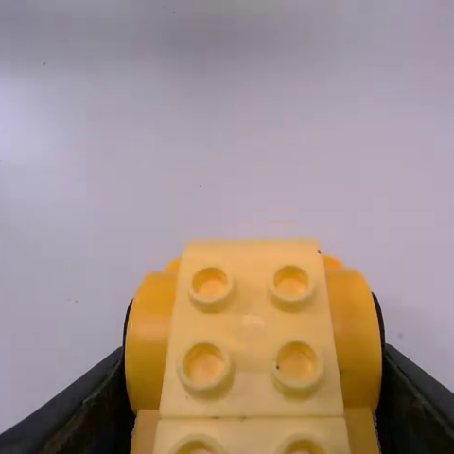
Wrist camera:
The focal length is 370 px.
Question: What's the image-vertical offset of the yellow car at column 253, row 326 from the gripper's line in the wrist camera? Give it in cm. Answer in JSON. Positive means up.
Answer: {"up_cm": 2.6}

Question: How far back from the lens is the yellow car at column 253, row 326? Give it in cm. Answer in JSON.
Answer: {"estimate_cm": 7.1}

